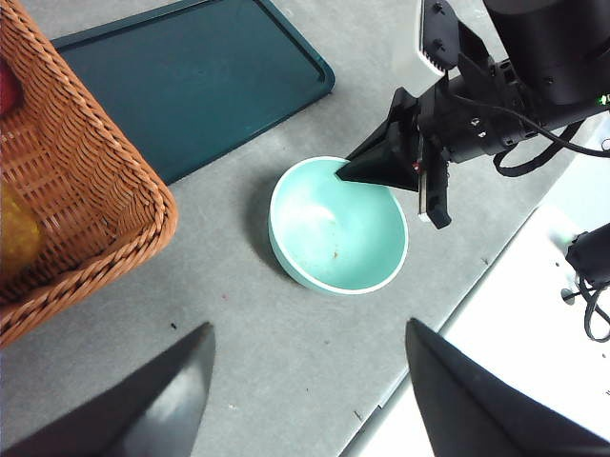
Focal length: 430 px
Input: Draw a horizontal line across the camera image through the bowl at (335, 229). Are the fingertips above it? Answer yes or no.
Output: no
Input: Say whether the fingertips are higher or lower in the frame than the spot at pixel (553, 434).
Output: higher
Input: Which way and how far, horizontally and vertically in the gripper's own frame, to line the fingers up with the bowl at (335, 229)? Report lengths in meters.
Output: 0.020 metres right, 0.072 metres down
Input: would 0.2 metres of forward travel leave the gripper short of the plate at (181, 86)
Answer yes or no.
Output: yes
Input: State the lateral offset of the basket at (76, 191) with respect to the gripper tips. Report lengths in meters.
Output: 0.177 metres left
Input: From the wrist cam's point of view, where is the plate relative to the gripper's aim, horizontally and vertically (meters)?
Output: 0.124 metres left, 0.054 metres up
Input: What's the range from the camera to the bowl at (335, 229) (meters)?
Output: about 0.408 metres
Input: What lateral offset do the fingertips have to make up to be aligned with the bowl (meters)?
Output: 0.020 metres right
